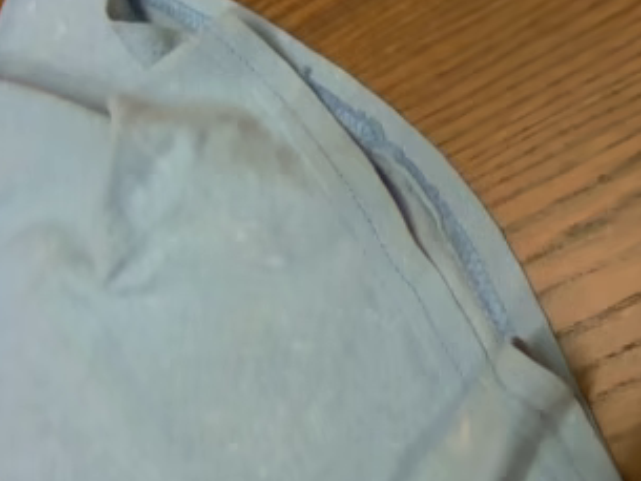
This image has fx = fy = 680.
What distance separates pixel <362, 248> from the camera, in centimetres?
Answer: roughly 20.2 centimetres
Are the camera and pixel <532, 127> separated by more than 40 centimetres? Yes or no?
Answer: no
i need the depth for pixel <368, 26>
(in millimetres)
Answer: roughly 211 millimetres
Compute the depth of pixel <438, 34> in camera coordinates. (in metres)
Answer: roughly 0.200 metres
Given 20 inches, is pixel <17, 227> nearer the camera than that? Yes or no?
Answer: yes
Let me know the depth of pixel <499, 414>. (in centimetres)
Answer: roughly 17.5 centimetres
